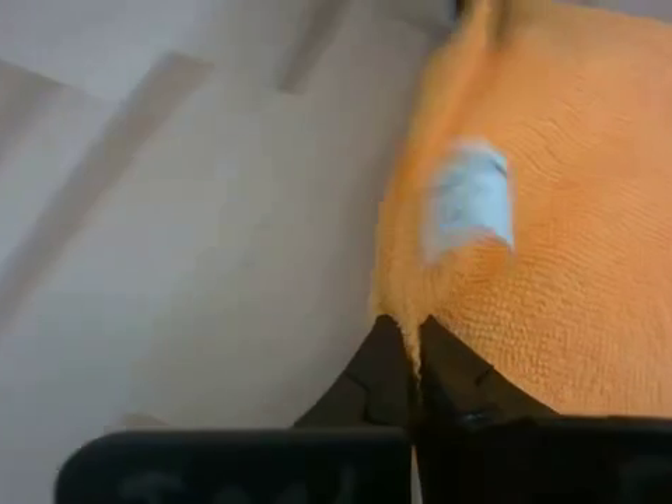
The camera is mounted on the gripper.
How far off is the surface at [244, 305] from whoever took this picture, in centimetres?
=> 11.0 cm
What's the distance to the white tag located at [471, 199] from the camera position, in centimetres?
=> 11.0 cm
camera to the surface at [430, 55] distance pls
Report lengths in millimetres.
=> 155 mm
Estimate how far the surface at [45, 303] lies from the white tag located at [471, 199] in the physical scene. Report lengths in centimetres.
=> 10.3 cm
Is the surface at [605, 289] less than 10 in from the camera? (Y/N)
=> Y
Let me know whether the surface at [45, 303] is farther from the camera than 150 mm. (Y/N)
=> N
